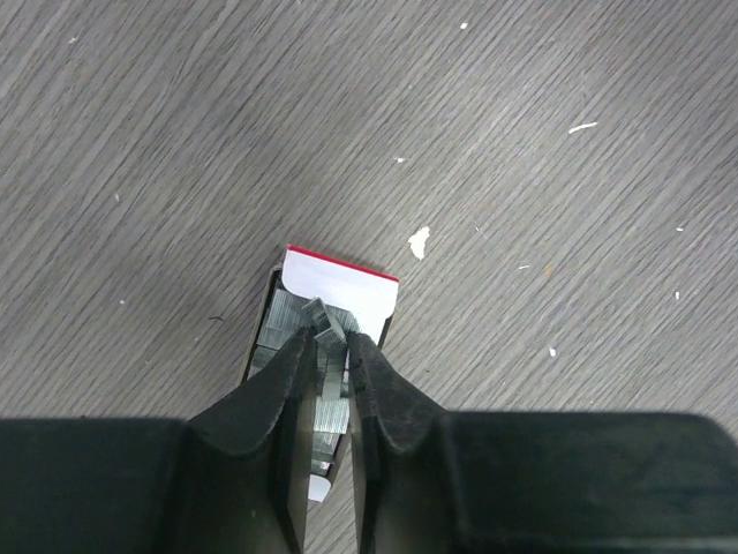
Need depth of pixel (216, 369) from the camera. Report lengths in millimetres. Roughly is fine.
162
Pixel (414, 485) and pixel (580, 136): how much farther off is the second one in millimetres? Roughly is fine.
123
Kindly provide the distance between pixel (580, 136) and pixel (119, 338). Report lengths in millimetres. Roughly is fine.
164
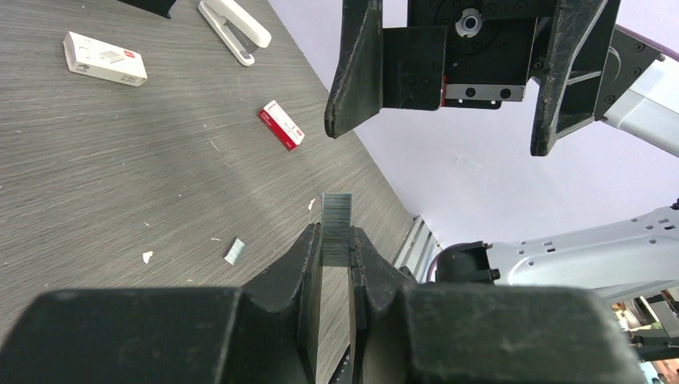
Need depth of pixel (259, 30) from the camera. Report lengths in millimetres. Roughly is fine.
475
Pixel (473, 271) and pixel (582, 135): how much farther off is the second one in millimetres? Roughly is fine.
189
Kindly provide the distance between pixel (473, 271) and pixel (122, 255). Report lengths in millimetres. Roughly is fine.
354
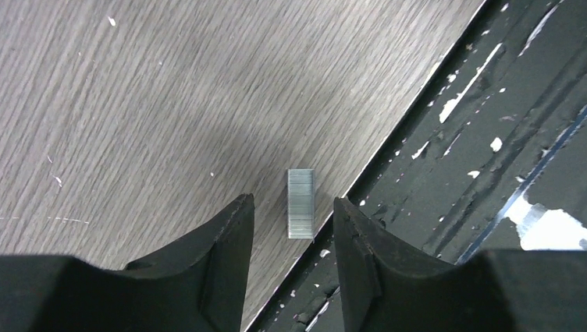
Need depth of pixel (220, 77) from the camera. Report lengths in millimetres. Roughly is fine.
149
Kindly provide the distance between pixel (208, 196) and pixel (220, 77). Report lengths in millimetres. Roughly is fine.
55
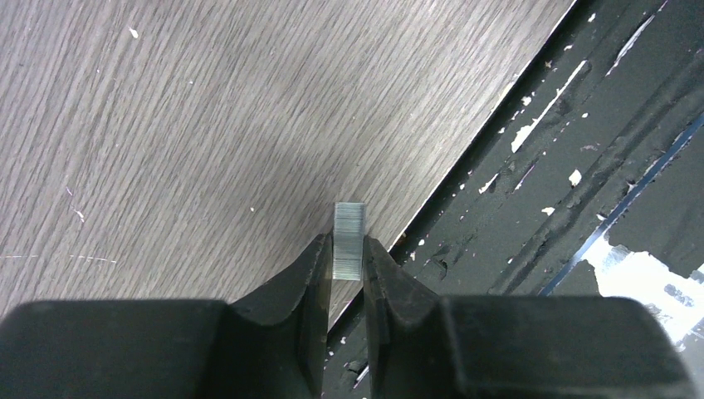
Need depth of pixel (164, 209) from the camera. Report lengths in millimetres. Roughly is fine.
149
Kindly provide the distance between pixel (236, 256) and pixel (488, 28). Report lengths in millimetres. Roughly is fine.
135
